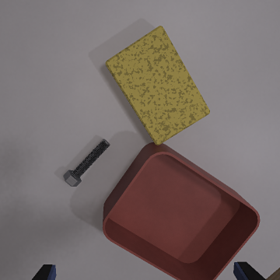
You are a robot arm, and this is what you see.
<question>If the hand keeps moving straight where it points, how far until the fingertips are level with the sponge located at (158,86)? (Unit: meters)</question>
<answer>~0.205 m.</answer>
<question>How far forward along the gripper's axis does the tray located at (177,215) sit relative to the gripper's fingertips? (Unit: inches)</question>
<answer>~9.0 in.</answer>
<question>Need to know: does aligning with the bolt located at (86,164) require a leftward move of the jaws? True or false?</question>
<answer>True.</answer>
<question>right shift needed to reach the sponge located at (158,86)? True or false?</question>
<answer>True.</answer>
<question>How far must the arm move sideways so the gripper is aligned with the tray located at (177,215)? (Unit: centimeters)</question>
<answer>6.5 cm right.</answer>
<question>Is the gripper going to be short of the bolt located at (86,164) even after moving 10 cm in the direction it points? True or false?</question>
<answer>True.</answer>
